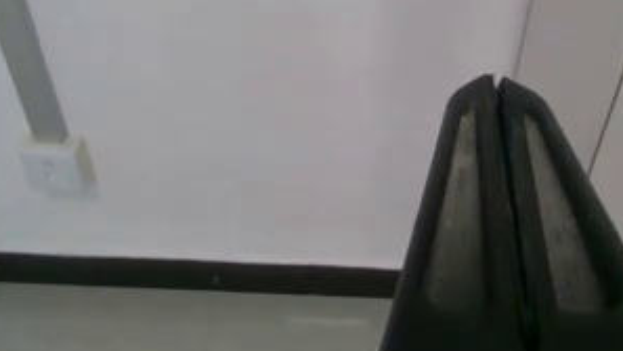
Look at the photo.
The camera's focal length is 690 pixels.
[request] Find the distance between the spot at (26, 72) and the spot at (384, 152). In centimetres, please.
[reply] 45.8
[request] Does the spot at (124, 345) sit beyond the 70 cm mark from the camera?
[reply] yes
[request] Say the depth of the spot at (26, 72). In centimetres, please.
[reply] 89.7
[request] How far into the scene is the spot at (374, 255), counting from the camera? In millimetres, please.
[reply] 1110
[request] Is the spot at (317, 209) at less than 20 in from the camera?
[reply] no
